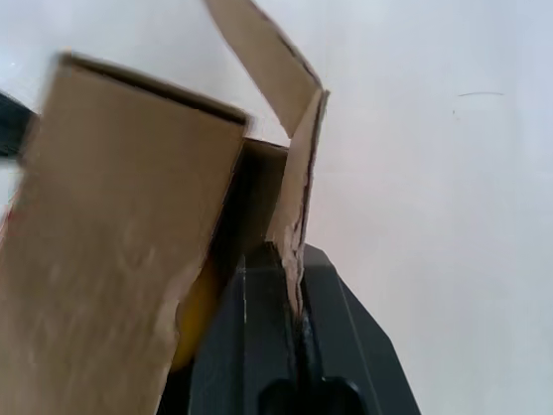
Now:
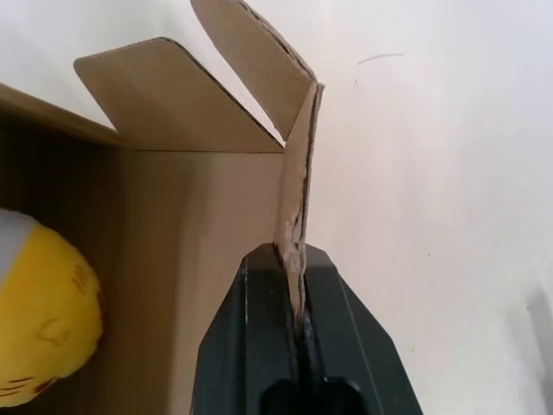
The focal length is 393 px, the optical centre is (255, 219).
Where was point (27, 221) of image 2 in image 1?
hidden
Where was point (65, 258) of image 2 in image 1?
hidden
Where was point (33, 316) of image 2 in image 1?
hidden
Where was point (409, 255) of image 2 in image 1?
[481, 282]
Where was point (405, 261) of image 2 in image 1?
[476, 287]
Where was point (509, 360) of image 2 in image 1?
out of view
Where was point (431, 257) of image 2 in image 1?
[501, 288]
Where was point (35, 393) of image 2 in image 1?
hidden
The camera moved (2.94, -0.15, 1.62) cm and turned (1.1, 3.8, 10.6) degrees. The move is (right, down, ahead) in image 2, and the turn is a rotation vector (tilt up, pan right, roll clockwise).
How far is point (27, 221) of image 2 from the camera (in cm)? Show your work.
Match in image 1: hidden, so can't triangulate
Depth by eye: about 12.7 cm
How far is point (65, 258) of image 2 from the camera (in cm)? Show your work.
Match in image 1: hidden, so can't triangulate
Depth by eye: about 12.9 cm
